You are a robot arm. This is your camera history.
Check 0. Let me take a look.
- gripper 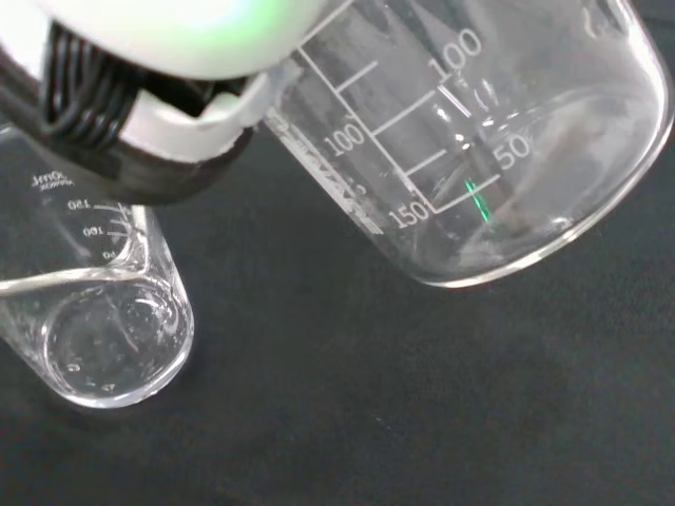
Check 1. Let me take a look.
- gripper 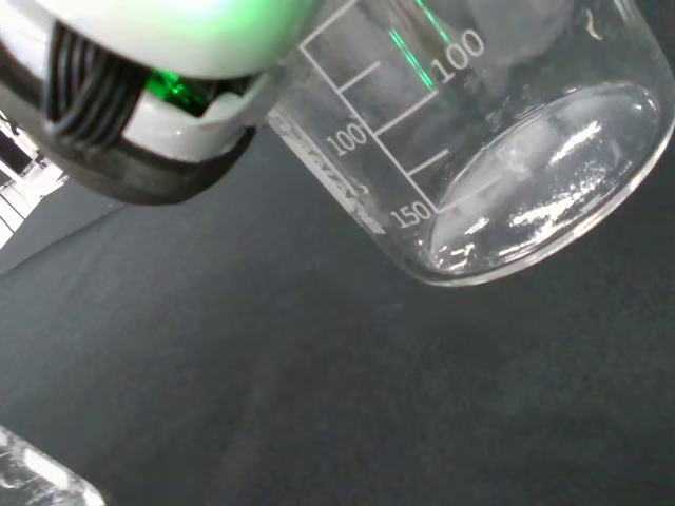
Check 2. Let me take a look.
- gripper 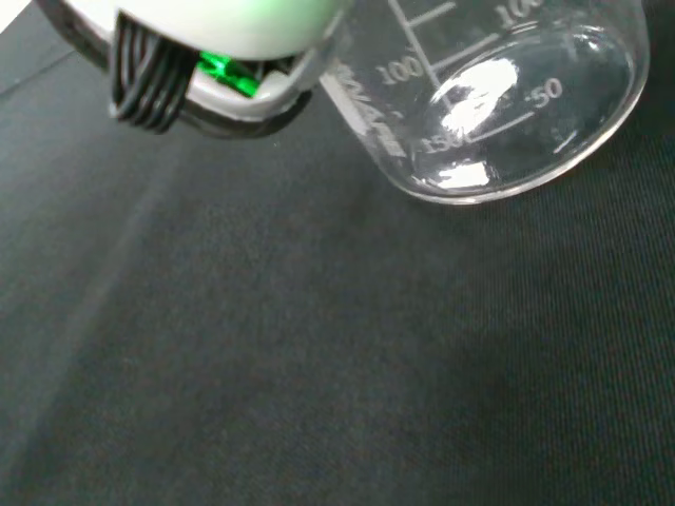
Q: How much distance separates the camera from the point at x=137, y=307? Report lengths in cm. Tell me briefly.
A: About 18.9 centimeters.
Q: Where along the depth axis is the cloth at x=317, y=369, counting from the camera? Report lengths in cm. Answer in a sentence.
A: Its depth is about 13.4 centimeters.
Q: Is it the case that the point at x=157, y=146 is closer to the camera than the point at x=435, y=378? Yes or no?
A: No
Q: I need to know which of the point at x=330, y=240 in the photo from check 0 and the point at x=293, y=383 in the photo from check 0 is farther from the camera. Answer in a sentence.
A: The point at x=330, y=240 in the photo from check 0 is the more distant one.
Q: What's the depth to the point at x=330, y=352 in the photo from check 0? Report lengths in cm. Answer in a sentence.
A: It's roughly 27.6 centimeters from the lens.
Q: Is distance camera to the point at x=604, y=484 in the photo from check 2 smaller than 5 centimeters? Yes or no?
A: No
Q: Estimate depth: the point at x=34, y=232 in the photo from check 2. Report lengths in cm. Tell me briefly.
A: About 27.2 centimeters from the camera.
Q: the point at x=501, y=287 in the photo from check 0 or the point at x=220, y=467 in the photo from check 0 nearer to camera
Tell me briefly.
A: Closer: the point at x=220, y=467 in the photo from check 0
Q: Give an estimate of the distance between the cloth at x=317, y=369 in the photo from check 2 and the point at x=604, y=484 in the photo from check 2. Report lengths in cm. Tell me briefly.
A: Roughly 6.1 centimeters in a straight line.
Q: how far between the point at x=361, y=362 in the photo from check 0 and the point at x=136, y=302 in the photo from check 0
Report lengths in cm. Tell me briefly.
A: Roughly 10.1 centimeters.
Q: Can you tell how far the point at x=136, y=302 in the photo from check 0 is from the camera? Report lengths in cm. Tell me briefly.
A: Depth: 28.3 centimeters.
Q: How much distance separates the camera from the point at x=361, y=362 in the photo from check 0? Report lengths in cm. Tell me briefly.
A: About 27.3 centimeters from the camera.
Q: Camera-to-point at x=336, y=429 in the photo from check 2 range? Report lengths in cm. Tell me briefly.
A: Close to 12.1 centimeters.
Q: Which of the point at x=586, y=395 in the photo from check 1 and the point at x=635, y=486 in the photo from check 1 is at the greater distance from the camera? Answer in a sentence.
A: That would be the point at x=586, y=395 in the photo from check 1.
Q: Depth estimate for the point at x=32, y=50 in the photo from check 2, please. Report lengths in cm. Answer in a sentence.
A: The camera is 55.7 centimeters from the point at x=32, y=50 in the photo from check 2.
